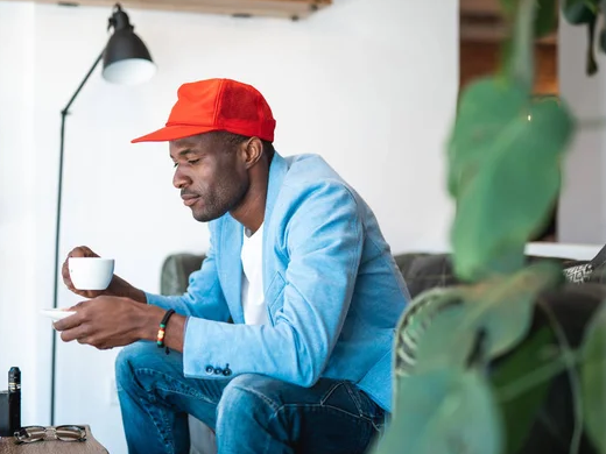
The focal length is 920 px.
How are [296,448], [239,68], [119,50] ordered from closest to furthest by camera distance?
[296,448]
[119,50]
[239,68]

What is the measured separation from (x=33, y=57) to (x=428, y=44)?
1484 mm

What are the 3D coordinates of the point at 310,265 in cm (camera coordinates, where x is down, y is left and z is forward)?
(8, -1, 180)

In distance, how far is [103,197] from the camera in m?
3.24

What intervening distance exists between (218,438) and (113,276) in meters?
0.64

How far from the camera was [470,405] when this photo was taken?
544 mm

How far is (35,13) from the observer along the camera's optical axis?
3.15 metres

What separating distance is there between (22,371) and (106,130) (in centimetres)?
89

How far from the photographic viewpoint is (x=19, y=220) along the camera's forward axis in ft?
10.5

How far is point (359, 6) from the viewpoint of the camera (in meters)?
3.50

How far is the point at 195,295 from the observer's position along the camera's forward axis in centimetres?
245

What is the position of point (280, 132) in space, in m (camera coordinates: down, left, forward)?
(-0.35, 0.08, 3.41)

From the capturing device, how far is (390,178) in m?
3.55

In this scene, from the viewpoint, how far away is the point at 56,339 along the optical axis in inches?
126

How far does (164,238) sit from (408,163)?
98cm

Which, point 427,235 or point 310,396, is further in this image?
point 427,235

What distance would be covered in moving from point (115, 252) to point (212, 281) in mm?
916

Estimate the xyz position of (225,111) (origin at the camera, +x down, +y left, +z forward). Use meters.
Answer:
(-0.26, 0.18, 2.08)

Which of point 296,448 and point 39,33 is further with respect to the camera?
point 39,33

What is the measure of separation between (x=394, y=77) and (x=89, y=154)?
119 centimetres

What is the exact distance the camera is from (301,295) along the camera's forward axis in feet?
5.81

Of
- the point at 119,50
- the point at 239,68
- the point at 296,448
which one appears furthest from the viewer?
the point at 239,68

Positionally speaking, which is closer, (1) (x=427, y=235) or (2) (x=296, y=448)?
(2) (x=296, y=448)
